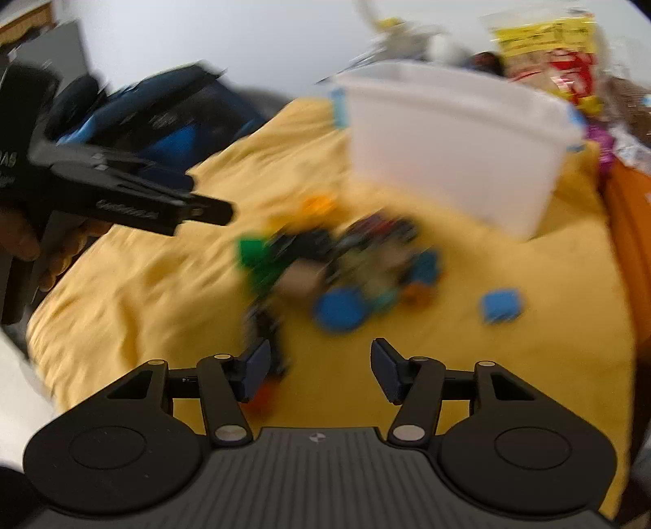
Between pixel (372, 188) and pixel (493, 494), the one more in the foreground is pixel (493, 494).
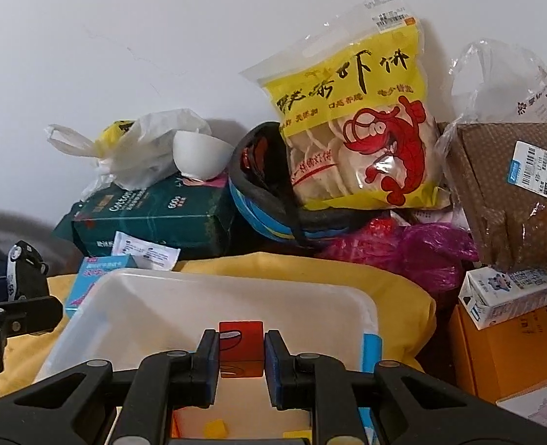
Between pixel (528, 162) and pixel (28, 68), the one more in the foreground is pixel (528, 162).
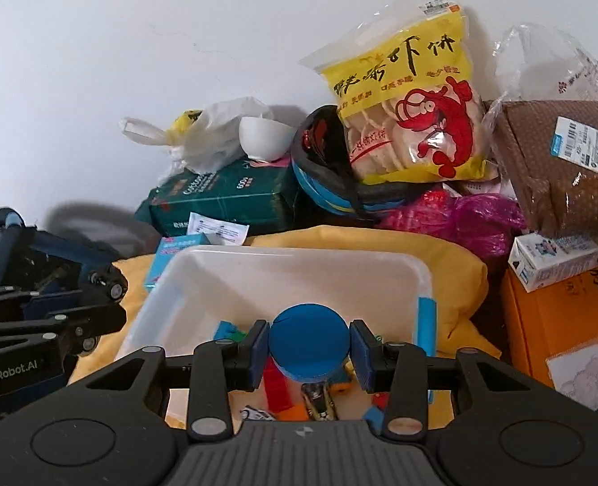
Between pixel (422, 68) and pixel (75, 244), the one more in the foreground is pixel (422, 68).
